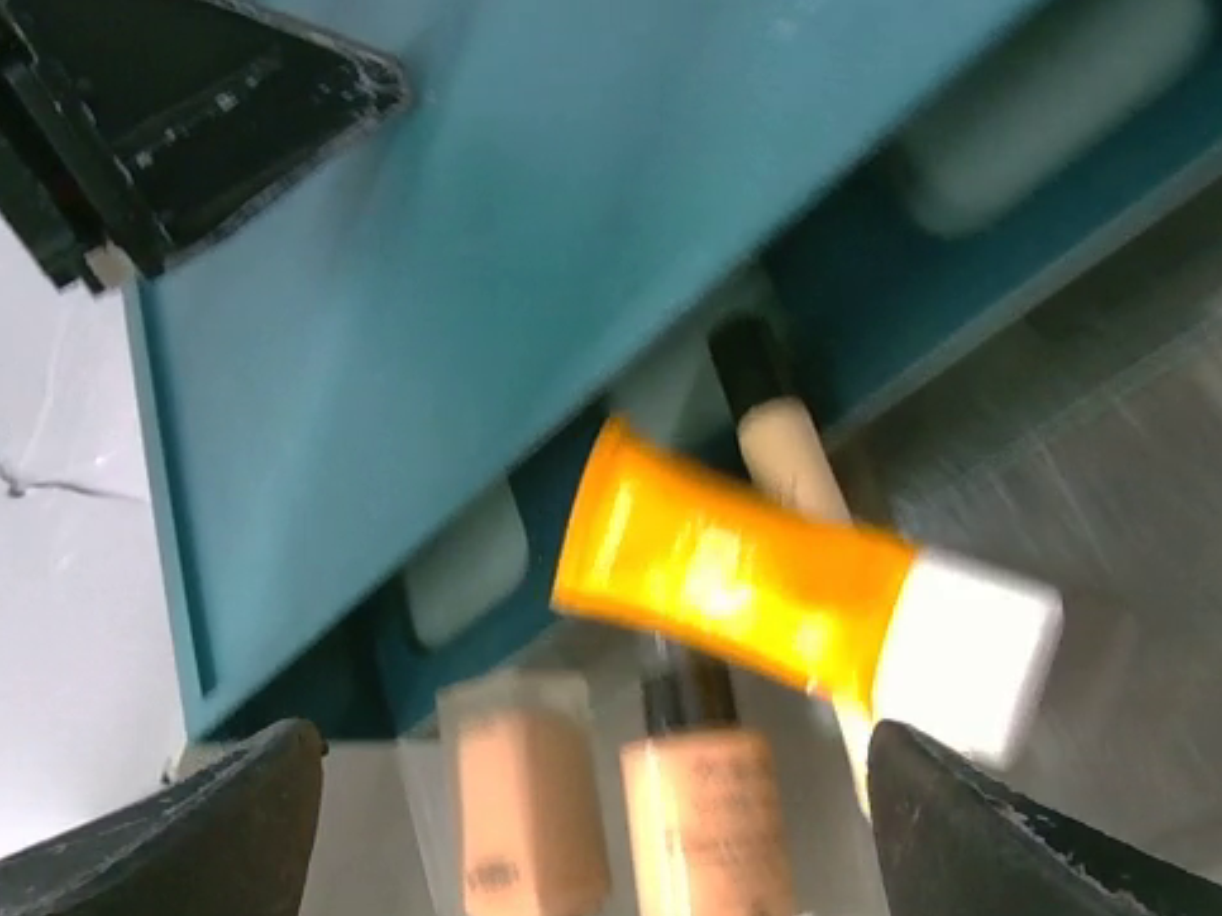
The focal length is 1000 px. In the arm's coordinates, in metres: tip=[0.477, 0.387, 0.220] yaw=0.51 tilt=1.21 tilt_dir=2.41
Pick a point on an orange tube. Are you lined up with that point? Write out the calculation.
Orange tube: pixel (732, 588)
Where the gripper would land, going straight down: (1024, 781)
Gap right in the picture ~ -0.020 m
Gap up in the picture ~ 0.039 m
Picture right, in the arm's axes = (cos(yaw), sin(yaw)) = (cos(0.51), sin(0.51)) = (0.873, 0.488)
Picture up, in the arm's axes = (-sin(yaw), cos(yaw)) = (-0.488, 0.873)
Move = gap right * picture right + gap up * picture up = -0.020 * (0.873, 0.488) + 0.039 * (-0.488, 0.873) = (-0.036, 0.024) m
New position = tip + move = (0.477, 0.387) + (-0.036, 0.024) = (0.441, 0.411) m
Distance to move = sqrt((-0.036)**2 + 0.024**2) = 0.043 m
Lined up (within 0.02 m)? 0.043 >= 0.02, so no
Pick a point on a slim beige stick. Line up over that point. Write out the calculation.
Slim beige stick: pixel (788, 449)
Where the gripper would land, going straight down: (1024, 781)
Gap right in the picture ~ -0.017 m
Gap up in the picture ~ 0.077 m
Picture right, in the arm's axes = (cos(yaw), sin(yaw)) = (cos(0.51), sin(0.51)) = (0.873, 0.488)
Picture up, in the arm's axes = (-sin(yaw), cos(yaw)) = (-0.488, 0.873)
Move = gap right * picture right + gap up * picture up = -0.017 * (0.873, 0.488) + 0.077 * (-0.488, 0.873) = (-0.052, 0.059) m
New position = tip + move = (0.477, 0.387) + (-0.052, 0.059) = (0.425, 0.446) m
Distance to move = sqrt((-0.052)**2 + 0.059**2) = 0.079 m
Lined up before moving (within 0.02 m)? 0.079 >= 0.02, so no
